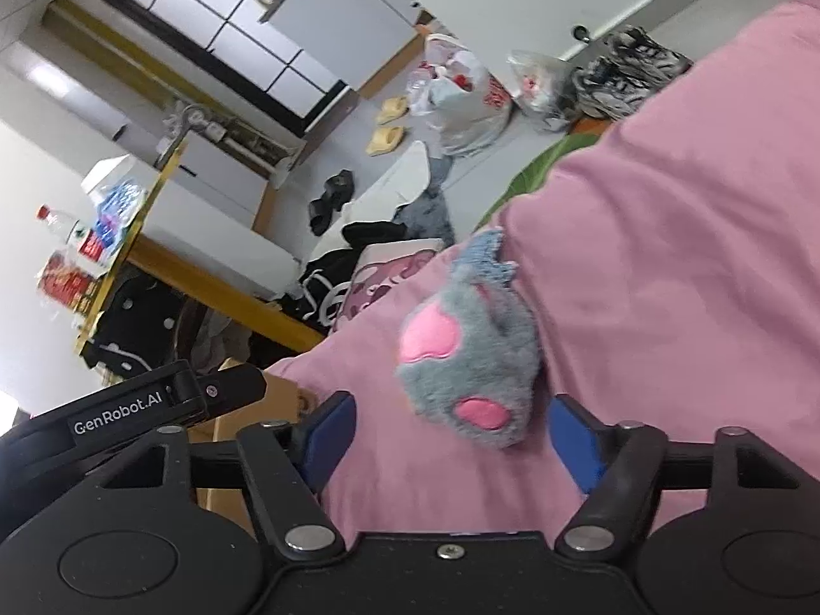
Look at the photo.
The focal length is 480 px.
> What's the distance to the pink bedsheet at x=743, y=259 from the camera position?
I'd estimate 18.9cm.
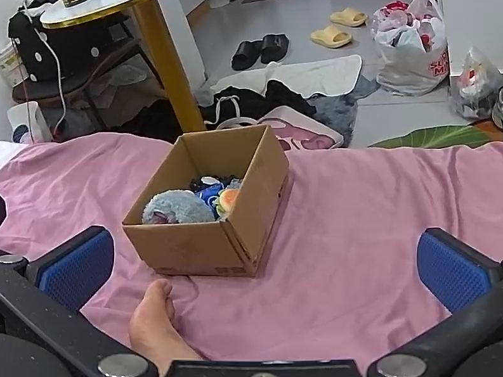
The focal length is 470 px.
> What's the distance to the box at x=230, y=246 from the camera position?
I'd estimate 50.8cm.
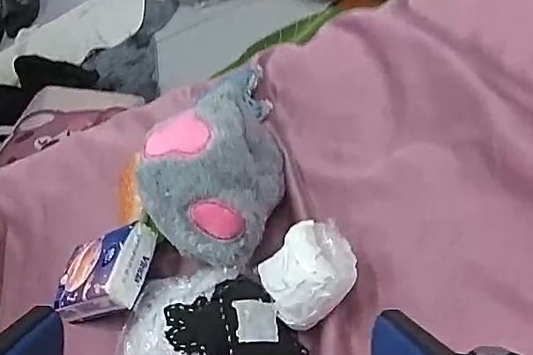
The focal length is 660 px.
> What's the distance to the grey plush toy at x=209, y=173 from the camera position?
I'd estimate 32.7cm.
